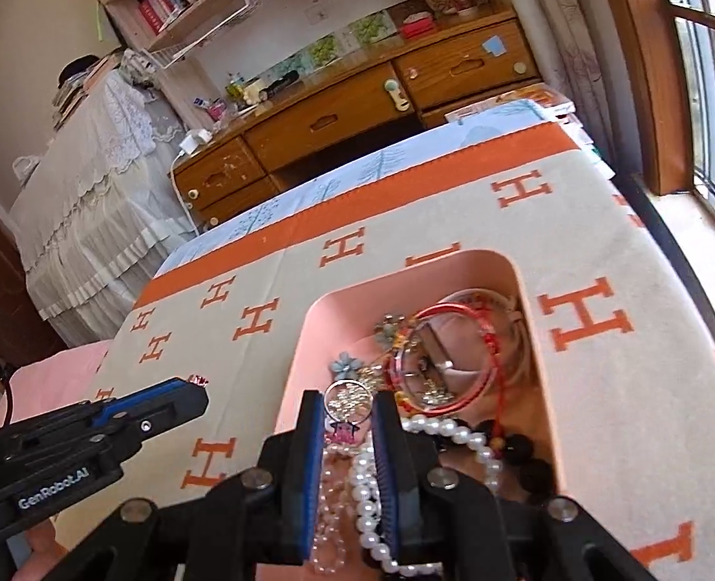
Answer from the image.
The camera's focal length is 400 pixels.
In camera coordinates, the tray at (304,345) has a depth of 0.23m.
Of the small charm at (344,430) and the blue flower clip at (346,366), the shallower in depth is the small charm.
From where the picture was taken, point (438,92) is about 0.90m away.
